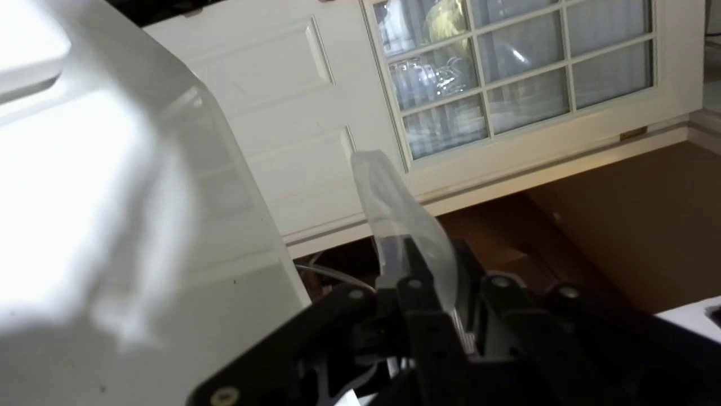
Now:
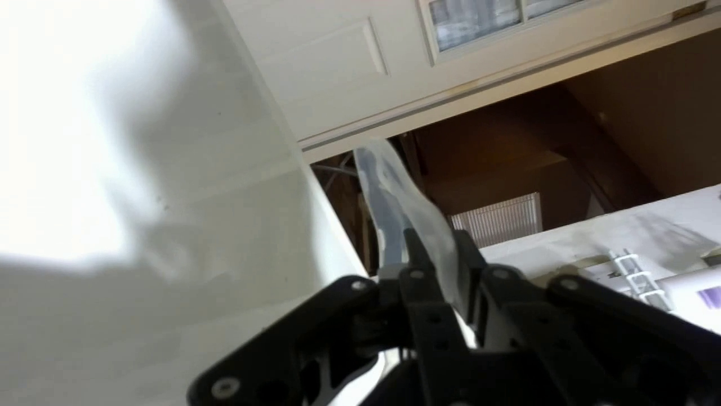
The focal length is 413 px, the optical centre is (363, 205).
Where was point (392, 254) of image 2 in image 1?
moved
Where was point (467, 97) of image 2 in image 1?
[439, 203]
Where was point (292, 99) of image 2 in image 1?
[264, 200]
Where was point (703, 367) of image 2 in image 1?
on the gripper
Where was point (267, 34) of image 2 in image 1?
[244, 138]
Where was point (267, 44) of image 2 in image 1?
[244, 147]
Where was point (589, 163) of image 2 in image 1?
[549, 261]
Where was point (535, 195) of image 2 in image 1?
hidden
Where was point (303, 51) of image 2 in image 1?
[279, 155]
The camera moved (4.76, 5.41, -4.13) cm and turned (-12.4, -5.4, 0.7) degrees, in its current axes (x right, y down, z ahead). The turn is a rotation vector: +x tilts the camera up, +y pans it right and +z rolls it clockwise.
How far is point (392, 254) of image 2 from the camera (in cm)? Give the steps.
In image 1: it moved, so can't triangulate
Estimated depth ≈ 17.2 cm
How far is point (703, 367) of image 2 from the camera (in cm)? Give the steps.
In image 1: it moves with the camera, so can't triangulate
Estimated depth ≈ 9.1 cm
